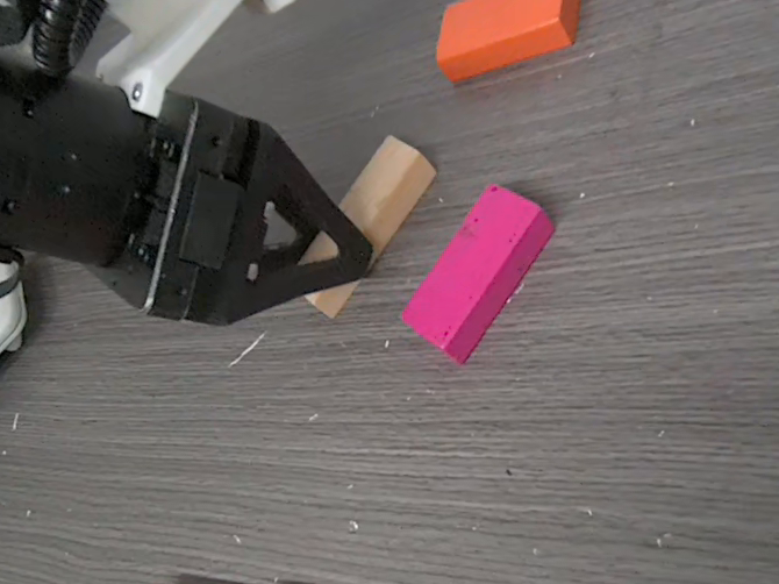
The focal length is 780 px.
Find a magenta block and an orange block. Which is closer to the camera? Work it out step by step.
Magenta block: pixel (499, 242), depth ≈ 28.5 cm
Orange block: pixel (522, 20), depth ≈ 32.0 cm
Depths: 28.5 < 32.0
Closer to the camera: magenta block
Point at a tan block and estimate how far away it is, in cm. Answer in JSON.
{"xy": [398, 175], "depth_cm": 32.4}
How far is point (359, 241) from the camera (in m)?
0.313
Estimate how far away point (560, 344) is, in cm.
27.4
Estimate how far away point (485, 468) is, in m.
0.273
